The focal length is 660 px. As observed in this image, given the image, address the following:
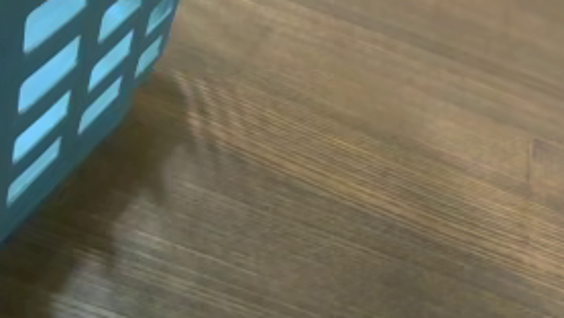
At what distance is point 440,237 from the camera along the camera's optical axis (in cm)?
30.4

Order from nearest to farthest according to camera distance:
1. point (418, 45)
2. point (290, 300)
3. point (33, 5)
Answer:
point (33, 5) < point (290, 300) < point (418, 45)

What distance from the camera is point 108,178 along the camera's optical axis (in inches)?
11.12

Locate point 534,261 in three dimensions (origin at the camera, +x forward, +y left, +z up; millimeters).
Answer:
(308, -120, -49)

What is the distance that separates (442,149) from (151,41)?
6.56 inches

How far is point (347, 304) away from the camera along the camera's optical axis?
269 mm

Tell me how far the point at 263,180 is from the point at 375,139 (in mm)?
69

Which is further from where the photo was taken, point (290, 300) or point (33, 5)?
point (290, 300)

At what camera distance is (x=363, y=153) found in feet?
1.08

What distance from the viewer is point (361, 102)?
0.35 m

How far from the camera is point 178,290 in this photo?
0.26m

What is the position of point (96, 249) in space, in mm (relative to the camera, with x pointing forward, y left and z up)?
(260, 70, -34)

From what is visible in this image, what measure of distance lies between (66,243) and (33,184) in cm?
4.2

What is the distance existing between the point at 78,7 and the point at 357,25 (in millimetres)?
249

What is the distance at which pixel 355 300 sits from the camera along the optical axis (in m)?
0.27

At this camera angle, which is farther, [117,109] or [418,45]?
[418,45]

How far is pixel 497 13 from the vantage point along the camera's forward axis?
0.45 metres

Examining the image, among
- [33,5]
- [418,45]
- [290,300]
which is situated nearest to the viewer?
[33,5]

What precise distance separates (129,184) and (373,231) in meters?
0.11

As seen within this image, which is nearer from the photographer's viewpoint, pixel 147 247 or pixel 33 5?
pixel 33 5

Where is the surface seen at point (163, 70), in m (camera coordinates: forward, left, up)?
(0.333, 0.058, 0.045)

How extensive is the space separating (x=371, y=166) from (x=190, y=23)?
0.13 m

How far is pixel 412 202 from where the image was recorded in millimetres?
314
